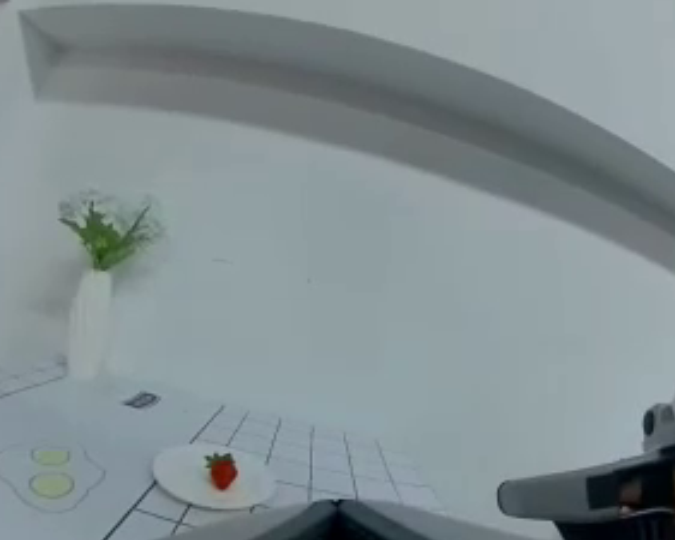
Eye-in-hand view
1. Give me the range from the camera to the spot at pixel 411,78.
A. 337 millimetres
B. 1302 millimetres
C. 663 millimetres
C
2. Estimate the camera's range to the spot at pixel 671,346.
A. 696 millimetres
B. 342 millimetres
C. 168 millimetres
A
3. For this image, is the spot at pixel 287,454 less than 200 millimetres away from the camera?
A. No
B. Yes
A
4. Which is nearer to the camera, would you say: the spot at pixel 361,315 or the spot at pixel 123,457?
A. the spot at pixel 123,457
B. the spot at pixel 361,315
A
